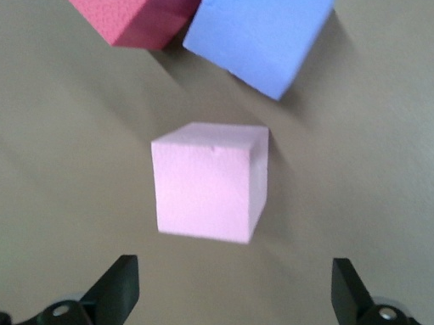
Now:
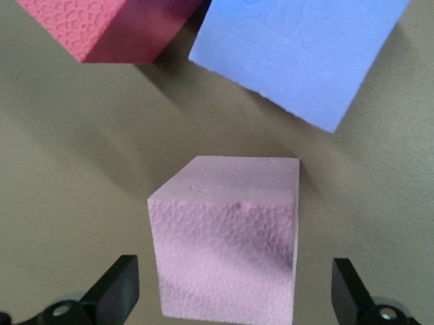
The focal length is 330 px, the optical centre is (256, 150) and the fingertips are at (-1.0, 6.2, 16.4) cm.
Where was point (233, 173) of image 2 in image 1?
[215, 132]
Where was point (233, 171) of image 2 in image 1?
[215, 132]
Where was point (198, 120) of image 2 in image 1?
[194, 96]
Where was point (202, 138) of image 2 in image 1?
[197, 109]
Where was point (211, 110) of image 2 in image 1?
[203, 88]
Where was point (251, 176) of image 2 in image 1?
[228, 135]
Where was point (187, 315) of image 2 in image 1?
[175, 230]
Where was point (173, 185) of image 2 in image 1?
[170, 136]
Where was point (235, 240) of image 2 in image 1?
[210, 174]
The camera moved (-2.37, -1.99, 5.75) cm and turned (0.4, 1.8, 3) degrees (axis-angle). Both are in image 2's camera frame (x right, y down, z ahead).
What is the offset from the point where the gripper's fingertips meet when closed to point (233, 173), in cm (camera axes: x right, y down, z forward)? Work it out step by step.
In image 1: (215, 132)
Lens distortion: small
With the camera's turn undone = (215, 132) rotated by (-0.4, -1.8, -3) degrees = (204, 137)
Shift in y = 137 − 173 = -36 px
Pixels from centre = 137 − 150 = -13 px
Depth = (focal length × move down − pixels from centre × move ahead) ÷ shift = (330 × (-1.99) − (-13) × 5.75) ÷ (-36) = (-656.7 − (-74.75)) ÷ (-36) = -581.95 ÷ (-36) = 16.2 cm
Right of the camera = (x − centre x) × depth ÷ focal length = (233 − 256) × 16.2 ÷ 330 = -1.1 cm
Down from the camera = (y − centre y) × depth ÷ focal length = (173 − 150) × 16.2 ÷ 330 = 1.1 cm
Offset = (right, down, depth) − fingertips = (-1.1, 1.1, 16.2) − (-1.0, 6.2, 16.4) = (-0.1, -5.1, -0.2) cm
Would closing now pinch that exact spot? no
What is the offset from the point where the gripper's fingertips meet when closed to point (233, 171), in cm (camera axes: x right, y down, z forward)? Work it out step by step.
In image 1: (215, 132)
Lens distortion: small
With the camera's turn undone = (215, 132) rotated by (-0.4, -1.8, -3) degrees = (204, 137)
Shift in y = 137 − 171 = -34 px
Pixels from centre = 137 − 150 = -13 px
Depth = (focal length × move down − pixels from centre × move ahead) ÷ shift = (330 × (-1.99) − (-13) × 5.75) ÷ (-34) = (-656.7 − (-74.75)) ÷ (-34) = -581.95 ÷ (-34) = 17.1 cm
Right of the camera = (x − centre x) × depth ÷ focal length = (233 − 256) × 17.1 ÷ 330 = -1.2 cm
Down from the camera = (y − centre y) × depth ÷ focal length = (171 − 150) × 17.1 ÷ 330 = 1.1 cm
Offset = (right, down, depth) − fingertips = (-1.2, 1.1, 17.1) − (-1.0, 6.2, 16.4) = (-0.2, -5.1, 0.7) cm
Would closing now pinch that exact spot? no
